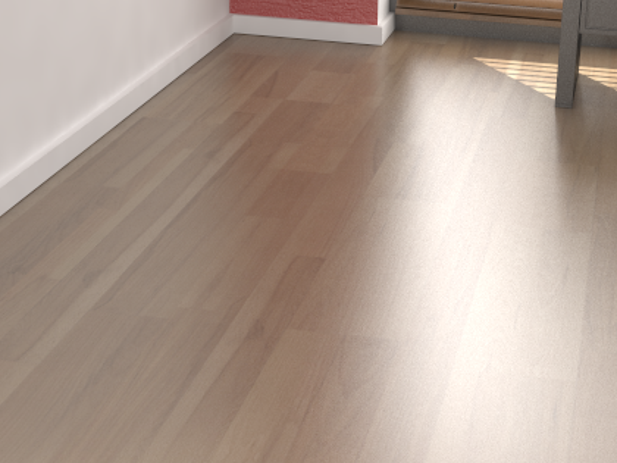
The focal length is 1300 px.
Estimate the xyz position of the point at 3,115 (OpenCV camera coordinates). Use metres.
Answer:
(-0.64, -0.25, 2.88)

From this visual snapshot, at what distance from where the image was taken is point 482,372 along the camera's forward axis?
7.31ft

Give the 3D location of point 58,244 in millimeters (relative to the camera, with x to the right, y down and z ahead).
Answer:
(-504, 26, 2733)

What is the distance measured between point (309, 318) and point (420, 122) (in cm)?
122

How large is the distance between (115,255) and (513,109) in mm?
1413

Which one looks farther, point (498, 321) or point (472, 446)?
point (498, 321)

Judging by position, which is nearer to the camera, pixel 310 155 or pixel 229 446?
pixel 229 446

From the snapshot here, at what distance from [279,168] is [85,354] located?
100 centimetres

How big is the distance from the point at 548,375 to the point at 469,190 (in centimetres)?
90

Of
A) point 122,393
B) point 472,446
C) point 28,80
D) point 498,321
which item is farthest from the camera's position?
point 28,80

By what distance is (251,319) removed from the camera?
2.42 m

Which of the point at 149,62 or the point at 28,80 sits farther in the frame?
the point at 149,62

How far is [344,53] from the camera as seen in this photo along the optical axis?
4171mm

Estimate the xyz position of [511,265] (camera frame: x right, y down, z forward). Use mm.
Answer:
(416, 70, 2645)

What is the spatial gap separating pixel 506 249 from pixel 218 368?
0.76m

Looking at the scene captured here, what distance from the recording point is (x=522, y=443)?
2.02 meters

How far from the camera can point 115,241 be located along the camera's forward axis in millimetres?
2749

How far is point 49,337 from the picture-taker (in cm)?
235

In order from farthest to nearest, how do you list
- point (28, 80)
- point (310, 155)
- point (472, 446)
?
point (310, 155) > point (28, 80) > point (472, 446)

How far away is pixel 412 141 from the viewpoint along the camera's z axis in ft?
11.1

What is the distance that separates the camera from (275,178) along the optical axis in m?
3.10

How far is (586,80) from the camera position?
3940 millimetres

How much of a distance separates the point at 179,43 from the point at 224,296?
62.6 inches
